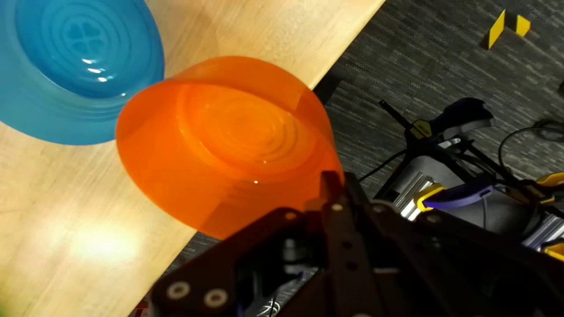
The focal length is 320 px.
Q: Distance from the blue bowl located at (83, 57) to pixel (220, 36)? (Unit: centimeters) Return JSON.
A: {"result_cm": 9.7}
Q: Depth order question: does pixel (220, 36) come after pixel (428, 88) going away from the camera? Return JSON.
A: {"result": false}
Q: Depth to the blue bowl located at (83, 57), please. (Unit: centimeters) Return JSON.
A: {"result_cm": 22.9}
Q: what is the distance from camera to pixel (431, 20) minus the distance to the orange bowl located at (237, 128)
(Unit: centimeters) Return JSON.
A: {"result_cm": 108.7}
Q: What's the camera's distance to pixel (278, 117)? (Unit: centimeters) Return JSON.
A: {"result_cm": 19.4}
Q: Could you check which is nearer to the camera, pixel (426, 62) or pixel (332, 278)? Return JSON.
A: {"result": "pixel (332, 278)"}
Q: how far apart pixel (278, 117) and the orange bowl located at (237, 128)
(Unit: centimeters) Return JSON.
A: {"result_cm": 2.6}
Q: How far into the scene is pixel (27, 59), counting from the camera? (Unit: centimeters) Return JSON.
A: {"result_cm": 22.3}
